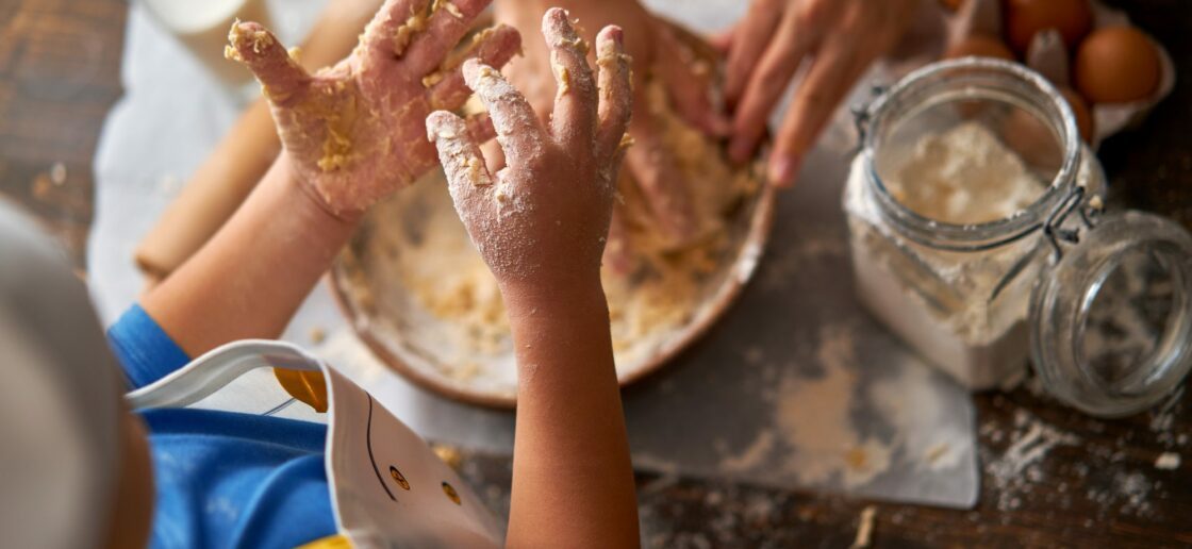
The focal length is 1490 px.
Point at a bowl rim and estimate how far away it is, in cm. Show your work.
Position in the image: (662, 351)
Endpoints: (394, 369), (773, 227)
Span in the image = √((773 − 394)² + (369 − 227)²) = 405 px
Actual span ≈ 22.0 cm
Distance = focal length × actual span ÷ span in the image = 1490 × 22.0 ÷ 405 = 80.9 cm
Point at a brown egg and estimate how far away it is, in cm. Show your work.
Position in the image: (1118, 66)
Endpoints: (1073, 70), (1159, 61)
Span in the image = √((1159 − 1073)² + (70 − 61)²) = 86 px
Actual span ≈ 4.7 cm
Distance = focal length × actual span ÷ span in the image = 1490 × 4.7 ÷ 86 = 81.4 cm
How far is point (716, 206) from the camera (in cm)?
84.8
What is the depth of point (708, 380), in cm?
85.9
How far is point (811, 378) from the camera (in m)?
0.851
